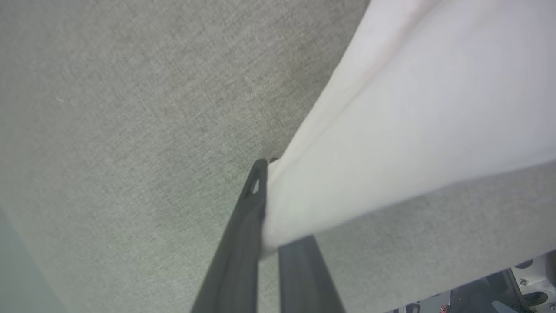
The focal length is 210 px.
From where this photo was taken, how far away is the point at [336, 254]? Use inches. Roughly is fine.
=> 5 in
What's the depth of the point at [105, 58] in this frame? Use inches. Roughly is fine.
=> 5 in
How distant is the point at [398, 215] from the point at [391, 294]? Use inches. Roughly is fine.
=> 2 in
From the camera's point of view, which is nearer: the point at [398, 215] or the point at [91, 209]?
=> The point at [398, 215]
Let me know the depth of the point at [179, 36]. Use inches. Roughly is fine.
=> 4 in
